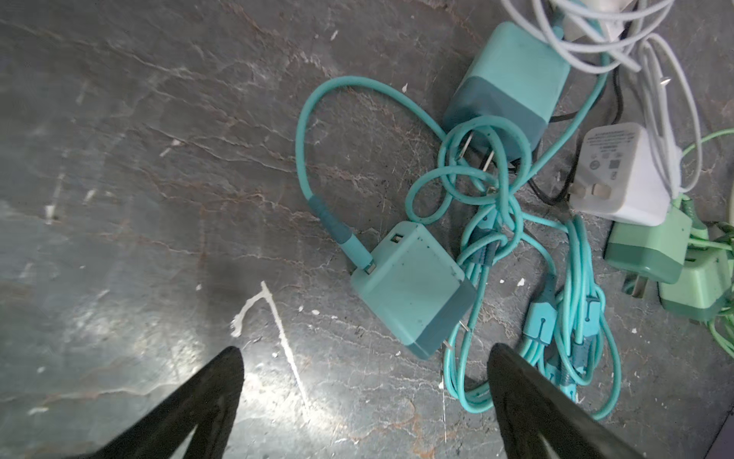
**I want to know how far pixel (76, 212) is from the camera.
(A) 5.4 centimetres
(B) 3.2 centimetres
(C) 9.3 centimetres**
(C) 9.3 centimetres

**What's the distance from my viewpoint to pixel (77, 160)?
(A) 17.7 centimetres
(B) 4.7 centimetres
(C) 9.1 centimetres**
(C) 9.1 centimetres

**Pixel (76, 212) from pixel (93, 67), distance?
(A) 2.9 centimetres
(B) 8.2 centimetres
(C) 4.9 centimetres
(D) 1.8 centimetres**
(C) 4.9 centimetres

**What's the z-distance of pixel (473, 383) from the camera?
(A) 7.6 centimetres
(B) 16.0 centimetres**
(B) 16.0 centimetres

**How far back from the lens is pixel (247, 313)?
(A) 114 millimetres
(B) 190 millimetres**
(A) 114 millimetres

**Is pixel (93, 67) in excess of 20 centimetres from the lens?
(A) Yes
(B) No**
(B) No

